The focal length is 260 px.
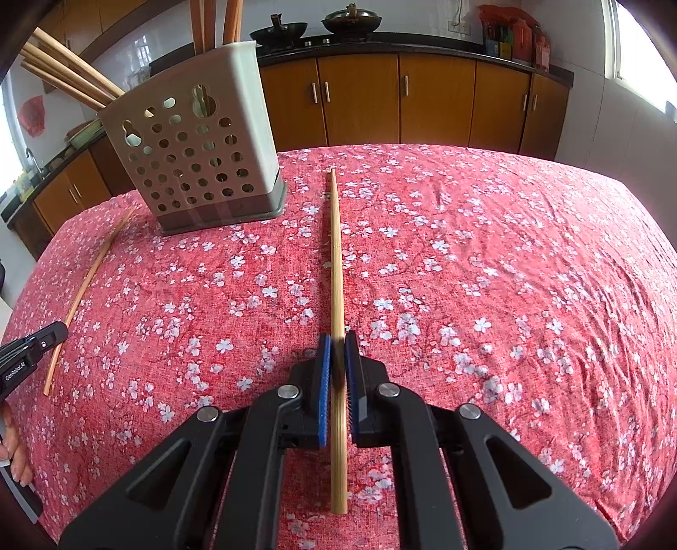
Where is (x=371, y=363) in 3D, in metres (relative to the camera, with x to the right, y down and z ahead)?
(0.013, 0.035, 0.098)

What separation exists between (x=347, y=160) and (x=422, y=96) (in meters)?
1.158

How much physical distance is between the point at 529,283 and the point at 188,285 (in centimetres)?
24.2

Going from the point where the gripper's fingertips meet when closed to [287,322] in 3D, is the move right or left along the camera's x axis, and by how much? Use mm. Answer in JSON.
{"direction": "left", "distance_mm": 29}

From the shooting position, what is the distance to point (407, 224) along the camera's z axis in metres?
0.191

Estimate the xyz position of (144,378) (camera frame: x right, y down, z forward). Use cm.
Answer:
(-12.3, 6.6, 12.3)

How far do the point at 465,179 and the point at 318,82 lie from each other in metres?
1.117

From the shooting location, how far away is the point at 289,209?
8.55 inches

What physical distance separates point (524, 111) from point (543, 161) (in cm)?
132.2

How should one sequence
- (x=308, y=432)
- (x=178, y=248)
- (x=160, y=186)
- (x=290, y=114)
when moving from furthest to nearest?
(x=290, y=114) → (x=178, y=248) → (x=160, y=186) → (x=308, y=432)

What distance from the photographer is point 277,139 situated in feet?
3.950

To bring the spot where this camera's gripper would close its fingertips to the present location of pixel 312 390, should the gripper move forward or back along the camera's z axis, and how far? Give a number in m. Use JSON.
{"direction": "back", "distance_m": 0.048}

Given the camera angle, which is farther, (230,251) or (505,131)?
(505,131)

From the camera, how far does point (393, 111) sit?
3.646 feet

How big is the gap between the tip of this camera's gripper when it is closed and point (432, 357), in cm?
4.8

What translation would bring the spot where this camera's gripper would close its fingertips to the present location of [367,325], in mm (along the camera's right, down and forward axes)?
(15, -9, 10)

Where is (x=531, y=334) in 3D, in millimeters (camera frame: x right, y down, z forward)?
(115, 35, 121)

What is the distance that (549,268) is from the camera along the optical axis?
0.498 feet

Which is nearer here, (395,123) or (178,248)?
(178,248)

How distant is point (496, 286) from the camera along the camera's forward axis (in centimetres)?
14.7

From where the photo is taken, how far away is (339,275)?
158 millimetres

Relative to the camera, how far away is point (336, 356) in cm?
12.4

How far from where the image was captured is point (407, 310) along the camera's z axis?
143 mm

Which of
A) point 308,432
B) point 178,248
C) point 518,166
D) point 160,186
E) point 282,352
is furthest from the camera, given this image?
point 518,166

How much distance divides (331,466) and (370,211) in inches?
7.01

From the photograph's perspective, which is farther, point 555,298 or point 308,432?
point 555,298

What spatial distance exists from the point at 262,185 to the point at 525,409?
0.749 ft
